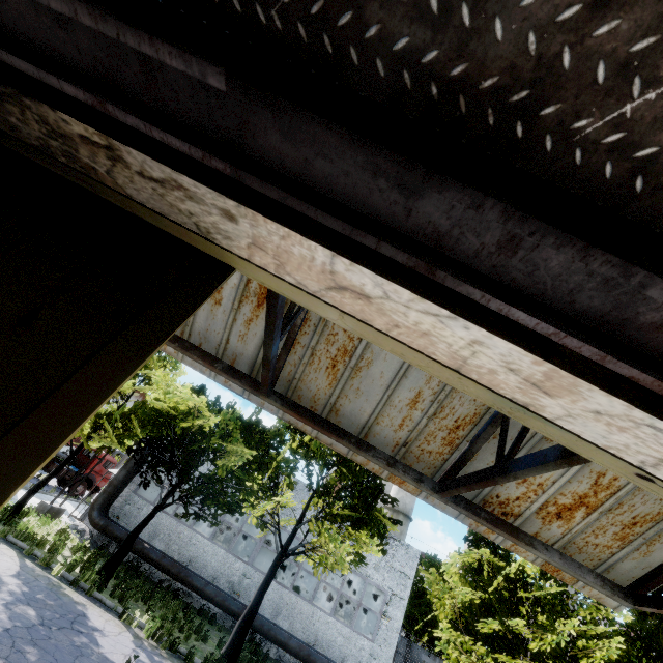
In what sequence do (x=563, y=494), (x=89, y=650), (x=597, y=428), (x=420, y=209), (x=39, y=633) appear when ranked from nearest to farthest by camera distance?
1. (x=420, y=209)
2. (x=597, y=428)
3. (x=563, y=494)
4. (x=39, y=633)
5. (x=89, y=650)

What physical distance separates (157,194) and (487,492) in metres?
2.69

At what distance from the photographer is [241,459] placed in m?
13.1

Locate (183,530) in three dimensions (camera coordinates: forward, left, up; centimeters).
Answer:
(1908, 850, -1148)

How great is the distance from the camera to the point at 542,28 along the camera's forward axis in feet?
1.90

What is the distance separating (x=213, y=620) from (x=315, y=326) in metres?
20.6

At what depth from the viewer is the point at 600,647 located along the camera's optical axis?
8.83 m

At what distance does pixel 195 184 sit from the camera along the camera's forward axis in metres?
1.07

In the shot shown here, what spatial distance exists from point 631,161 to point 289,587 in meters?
23.6

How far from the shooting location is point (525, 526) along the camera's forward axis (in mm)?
2395

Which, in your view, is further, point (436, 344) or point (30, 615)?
point (30, 615)

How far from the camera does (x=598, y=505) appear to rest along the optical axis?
7.20 feet

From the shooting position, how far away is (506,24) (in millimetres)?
595

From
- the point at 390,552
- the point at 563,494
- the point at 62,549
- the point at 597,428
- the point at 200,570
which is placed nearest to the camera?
the point at 597,428

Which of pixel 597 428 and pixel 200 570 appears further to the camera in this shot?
pixel 200 570

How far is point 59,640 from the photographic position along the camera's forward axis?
7.84m

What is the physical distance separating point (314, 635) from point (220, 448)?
12.6 meters

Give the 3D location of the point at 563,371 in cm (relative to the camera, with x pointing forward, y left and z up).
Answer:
(96, -67, -11)

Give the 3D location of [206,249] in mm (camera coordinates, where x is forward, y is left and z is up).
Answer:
(1285, 484, 319)

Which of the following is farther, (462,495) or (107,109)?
(462,495)

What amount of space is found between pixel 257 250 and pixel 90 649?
40.3 feet

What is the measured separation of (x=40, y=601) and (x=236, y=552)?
12.6 m

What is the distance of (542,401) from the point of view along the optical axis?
1.08 meters
